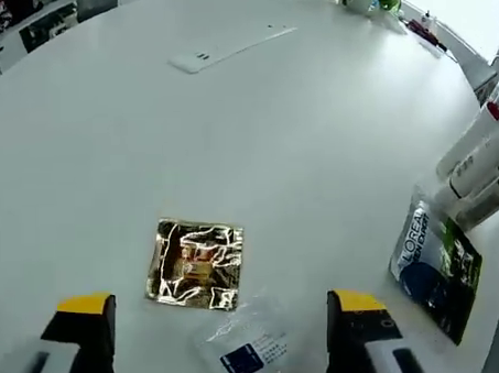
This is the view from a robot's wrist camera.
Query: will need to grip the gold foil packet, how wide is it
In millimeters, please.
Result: Maybe 62 mm.
